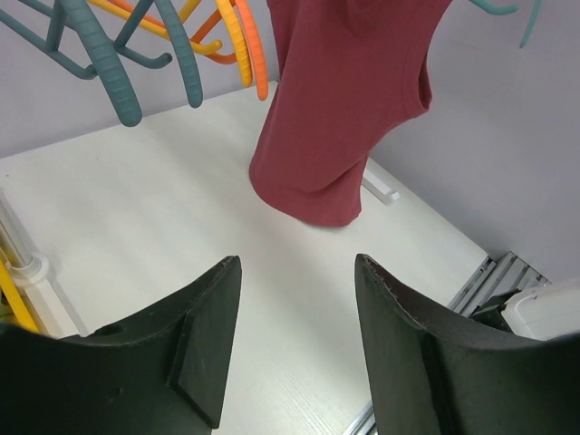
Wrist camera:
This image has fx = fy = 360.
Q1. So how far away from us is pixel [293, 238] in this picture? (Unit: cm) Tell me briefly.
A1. Depth: 65.8 centimetres.

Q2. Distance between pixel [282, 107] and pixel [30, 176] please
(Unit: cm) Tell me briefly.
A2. 45.3 centimetres

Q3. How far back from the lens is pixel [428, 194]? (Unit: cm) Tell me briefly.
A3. Around 85.1 centimetres.

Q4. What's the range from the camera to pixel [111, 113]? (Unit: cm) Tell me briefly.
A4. Somewhere near 71.9 centimetres.

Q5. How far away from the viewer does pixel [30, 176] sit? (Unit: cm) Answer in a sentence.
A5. The camera is 60.8 centimetres from pixel [30, 176].

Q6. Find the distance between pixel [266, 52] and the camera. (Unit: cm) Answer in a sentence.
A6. The depth is 90.5 centimetres.

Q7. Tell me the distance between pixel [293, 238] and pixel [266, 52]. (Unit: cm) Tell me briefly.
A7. Somewhere around 53.1 centimetres.

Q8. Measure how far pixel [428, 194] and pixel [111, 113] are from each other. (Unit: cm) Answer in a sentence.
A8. The distance is about 72.6 centimetres.

